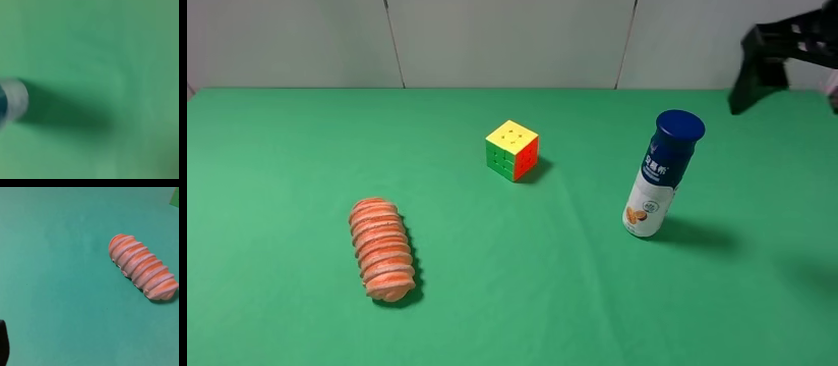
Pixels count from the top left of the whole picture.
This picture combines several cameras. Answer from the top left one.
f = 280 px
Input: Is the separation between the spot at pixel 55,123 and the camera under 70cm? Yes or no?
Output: Yes
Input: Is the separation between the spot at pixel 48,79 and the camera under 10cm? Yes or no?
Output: No
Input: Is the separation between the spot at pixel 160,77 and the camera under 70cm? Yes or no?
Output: Yes
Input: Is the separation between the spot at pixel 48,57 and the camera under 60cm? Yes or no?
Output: Yes
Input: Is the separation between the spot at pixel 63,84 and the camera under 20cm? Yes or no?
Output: No
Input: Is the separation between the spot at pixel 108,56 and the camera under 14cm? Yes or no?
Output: No
